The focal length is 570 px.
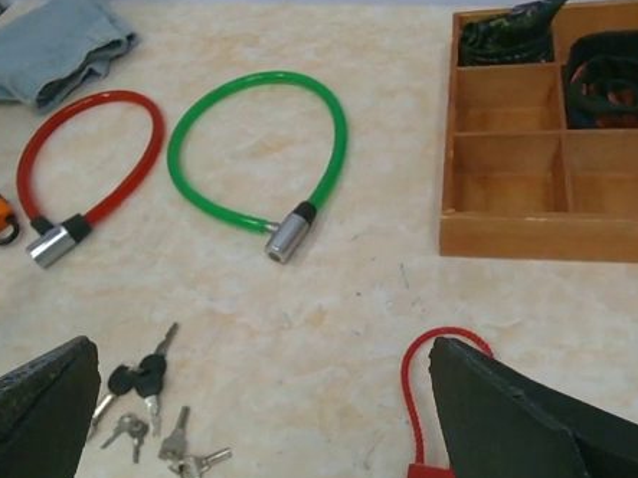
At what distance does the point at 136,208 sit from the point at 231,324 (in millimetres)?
179

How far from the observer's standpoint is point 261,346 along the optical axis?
0.432 meters

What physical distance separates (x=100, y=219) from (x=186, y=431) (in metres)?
0.247

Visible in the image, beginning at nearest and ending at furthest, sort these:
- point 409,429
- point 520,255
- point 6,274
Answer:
point 409,429 < point 520,255 < point 6,274

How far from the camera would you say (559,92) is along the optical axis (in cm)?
47.4

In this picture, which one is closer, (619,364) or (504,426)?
(504,426)

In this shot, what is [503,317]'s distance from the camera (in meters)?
0.415

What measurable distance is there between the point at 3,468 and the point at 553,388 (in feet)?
1.182

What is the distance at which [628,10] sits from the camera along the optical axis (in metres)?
0.535

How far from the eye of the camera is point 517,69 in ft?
1.665

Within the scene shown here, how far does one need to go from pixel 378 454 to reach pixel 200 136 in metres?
0.378

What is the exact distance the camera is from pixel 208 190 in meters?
0.547

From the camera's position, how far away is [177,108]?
0.636m

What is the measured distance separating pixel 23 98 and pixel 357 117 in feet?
1.311

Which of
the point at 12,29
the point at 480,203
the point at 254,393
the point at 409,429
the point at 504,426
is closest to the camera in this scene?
the point at 504,426

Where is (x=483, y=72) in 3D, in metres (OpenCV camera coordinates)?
(0.143, -0.146, 0.514)

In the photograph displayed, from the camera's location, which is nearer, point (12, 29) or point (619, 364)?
point (619, 364)

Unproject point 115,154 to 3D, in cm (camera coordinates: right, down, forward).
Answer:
(-22.1, -9.2, 60.5)

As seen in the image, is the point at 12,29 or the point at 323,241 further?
the point at 12,29

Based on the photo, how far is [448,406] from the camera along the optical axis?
0.135 m

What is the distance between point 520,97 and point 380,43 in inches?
7.28

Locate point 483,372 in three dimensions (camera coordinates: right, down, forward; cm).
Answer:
(3.3, 2.7, 11.5)

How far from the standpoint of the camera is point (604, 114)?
1.443 feet
